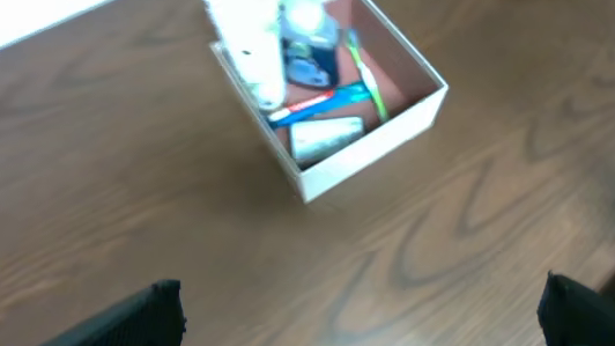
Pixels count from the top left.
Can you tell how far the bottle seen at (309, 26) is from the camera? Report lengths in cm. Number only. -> 39.9
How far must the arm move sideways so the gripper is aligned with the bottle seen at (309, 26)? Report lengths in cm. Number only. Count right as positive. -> -4.8
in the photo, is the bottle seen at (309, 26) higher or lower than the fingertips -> higher
